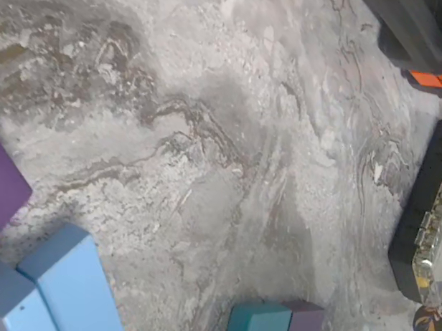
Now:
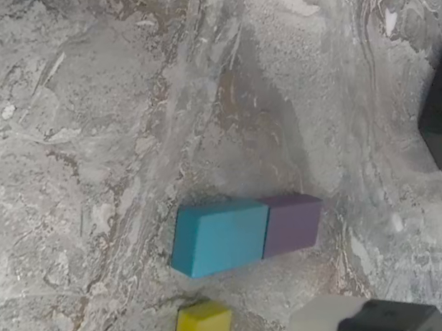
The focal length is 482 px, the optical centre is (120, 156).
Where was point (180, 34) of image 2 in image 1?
[254, 178]
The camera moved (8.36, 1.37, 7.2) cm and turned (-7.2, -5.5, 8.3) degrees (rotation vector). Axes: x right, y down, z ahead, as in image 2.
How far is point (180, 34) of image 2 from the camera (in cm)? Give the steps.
Same point in image 1: (254, 178)
Lens distortion: small, but non-square pixels can throw off triangulation
Depth ≈ 22.0 cm
